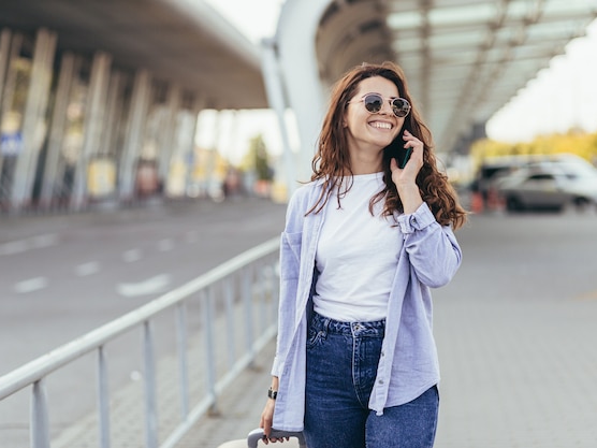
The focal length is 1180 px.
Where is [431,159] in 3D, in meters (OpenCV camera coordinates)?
(0.37, -0.18, 3.29)

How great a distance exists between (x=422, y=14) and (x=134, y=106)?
134 ft

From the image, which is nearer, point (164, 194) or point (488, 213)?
point (488, 213)

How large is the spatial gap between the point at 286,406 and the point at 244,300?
568 centimetres

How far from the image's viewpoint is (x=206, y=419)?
6.94 m

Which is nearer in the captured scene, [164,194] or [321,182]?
[321,182]

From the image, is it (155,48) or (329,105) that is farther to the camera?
(155,48)

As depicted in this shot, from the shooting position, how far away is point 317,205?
323cm

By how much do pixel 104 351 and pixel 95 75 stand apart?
45801 mm

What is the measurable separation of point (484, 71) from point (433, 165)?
27.4 m

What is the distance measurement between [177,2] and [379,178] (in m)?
33.3

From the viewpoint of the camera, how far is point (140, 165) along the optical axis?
5676 centimetres

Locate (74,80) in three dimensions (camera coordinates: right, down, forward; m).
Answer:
(-9.82, -6.31, 51.48)

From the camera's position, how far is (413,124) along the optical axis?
10.8 feet

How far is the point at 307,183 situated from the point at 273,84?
427 inches

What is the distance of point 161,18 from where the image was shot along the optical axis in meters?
38.4

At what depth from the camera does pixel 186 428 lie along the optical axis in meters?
6.22

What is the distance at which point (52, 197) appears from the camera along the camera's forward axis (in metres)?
49.1

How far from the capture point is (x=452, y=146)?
7450cm

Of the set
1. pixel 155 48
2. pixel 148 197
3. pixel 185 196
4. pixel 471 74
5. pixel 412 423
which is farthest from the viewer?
pixel 185 196

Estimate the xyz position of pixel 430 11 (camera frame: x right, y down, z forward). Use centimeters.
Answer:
(202, -327, 1812)

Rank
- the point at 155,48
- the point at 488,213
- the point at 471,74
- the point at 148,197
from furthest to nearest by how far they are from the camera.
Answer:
the point at 148,197
the point at 155,48
the point at 488,213
the point at 471,74

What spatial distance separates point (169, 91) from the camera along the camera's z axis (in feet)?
215
